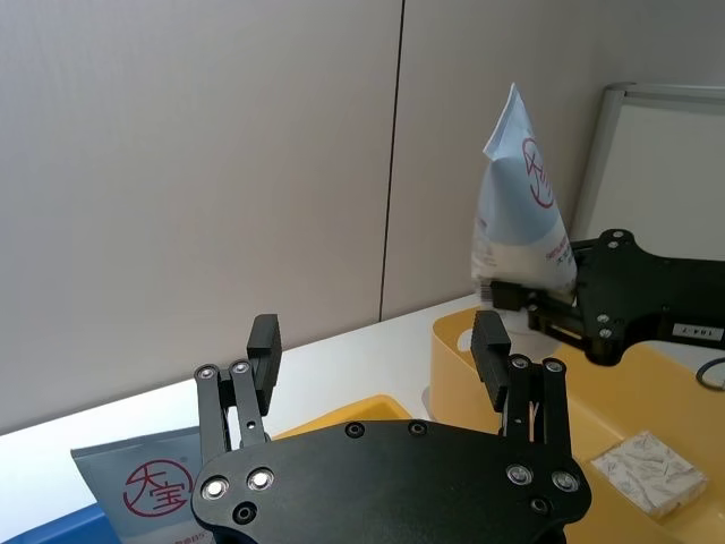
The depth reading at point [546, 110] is seventy-three centimetres.
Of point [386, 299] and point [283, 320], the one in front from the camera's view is point [283, 320].
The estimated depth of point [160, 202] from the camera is forty-six centimetres.
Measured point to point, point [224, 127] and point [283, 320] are twenty-seven centimetres apart.
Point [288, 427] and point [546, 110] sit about sixty-three centimetres from each other.
